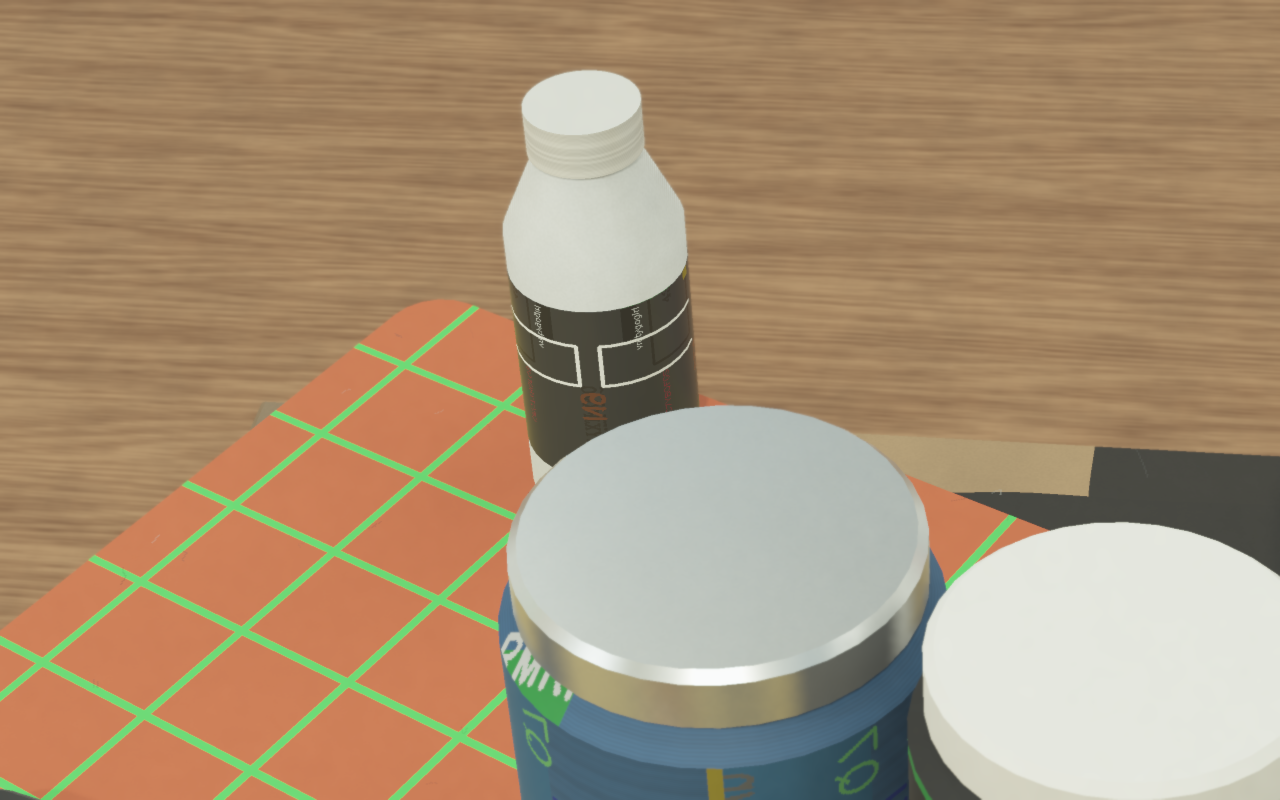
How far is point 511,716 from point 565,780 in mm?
24

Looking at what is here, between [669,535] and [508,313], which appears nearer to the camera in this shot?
[669,535]

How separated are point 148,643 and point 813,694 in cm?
27.4

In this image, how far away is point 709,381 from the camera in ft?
6.884

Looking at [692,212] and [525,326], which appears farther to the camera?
[692,212]

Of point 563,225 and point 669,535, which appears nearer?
point 669,535

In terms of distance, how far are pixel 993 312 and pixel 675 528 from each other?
159.2 centimetres

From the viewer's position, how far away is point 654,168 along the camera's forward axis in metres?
0.747

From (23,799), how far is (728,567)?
23.5 centimetres

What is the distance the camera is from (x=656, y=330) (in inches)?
29.71

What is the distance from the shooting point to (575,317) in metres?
0.747

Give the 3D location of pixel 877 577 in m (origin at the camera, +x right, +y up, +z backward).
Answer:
(0.045, -0.033, -0.552)

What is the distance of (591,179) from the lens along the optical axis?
2.401 feet

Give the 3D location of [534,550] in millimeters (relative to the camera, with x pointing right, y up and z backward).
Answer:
(-20, -29, -566)

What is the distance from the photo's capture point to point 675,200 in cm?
75.3

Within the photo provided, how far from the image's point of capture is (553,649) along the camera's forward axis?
0.550 m

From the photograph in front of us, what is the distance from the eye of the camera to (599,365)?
75.5cm

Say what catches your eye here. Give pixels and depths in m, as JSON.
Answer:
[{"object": "jar", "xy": [717, 614], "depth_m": 0.548}]
